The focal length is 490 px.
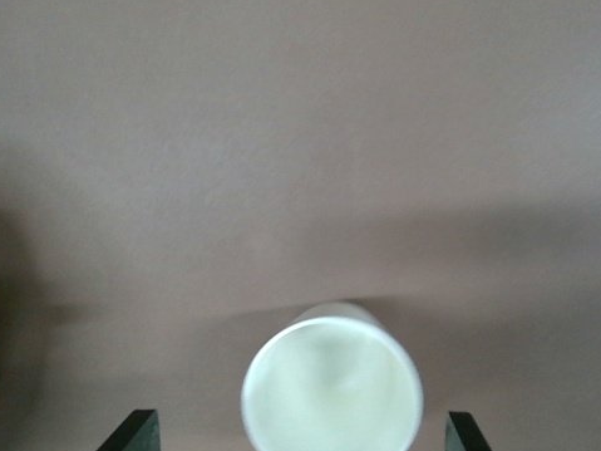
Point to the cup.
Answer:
(333,411)

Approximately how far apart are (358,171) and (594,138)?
0.136 meters

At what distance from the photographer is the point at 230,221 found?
0.953 ft

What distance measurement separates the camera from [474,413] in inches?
11.08

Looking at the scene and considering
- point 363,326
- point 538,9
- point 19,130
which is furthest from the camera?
point 19,130

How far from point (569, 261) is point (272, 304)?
176mm

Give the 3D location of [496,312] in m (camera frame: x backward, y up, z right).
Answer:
(-0.277, -0.051, 0.116)

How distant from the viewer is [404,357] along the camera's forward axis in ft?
0.661

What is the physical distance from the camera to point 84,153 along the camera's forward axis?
0.297 meters

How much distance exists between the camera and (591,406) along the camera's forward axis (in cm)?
27.4

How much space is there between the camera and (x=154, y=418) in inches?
5.97

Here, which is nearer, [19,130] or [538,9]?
[538,9]

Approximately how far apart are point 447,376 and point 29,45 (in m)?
0.312

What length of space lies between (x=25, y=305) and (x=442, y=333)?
25.4 cm

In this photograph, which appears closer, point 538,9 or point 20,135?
point 538,9

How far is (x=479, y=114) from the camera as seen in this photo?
27.4 cm

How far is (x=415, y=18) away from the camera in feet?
0.902

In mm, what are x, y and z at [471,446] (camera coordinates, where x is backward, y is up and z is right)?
(-122, -58, 45)
